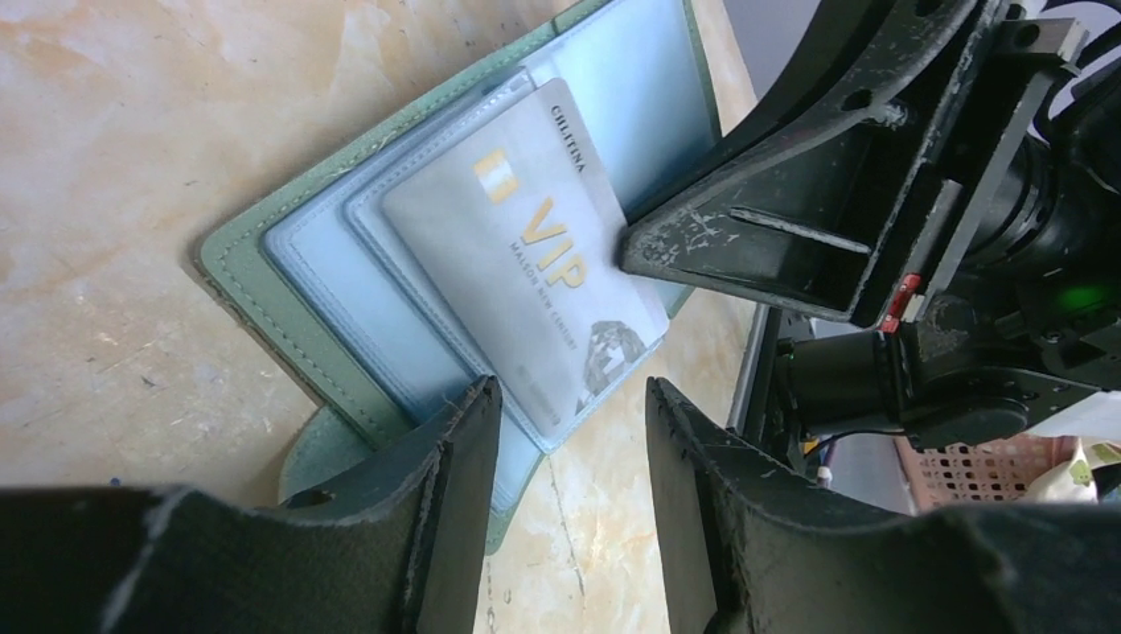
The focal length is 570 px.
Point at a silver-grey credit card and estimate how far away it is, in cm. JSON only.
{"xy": [528, 251], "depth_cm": 14.6}
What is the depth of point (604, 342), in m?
0.170
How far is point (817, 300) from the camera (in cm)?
18.2
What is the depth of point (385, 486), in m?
0.079
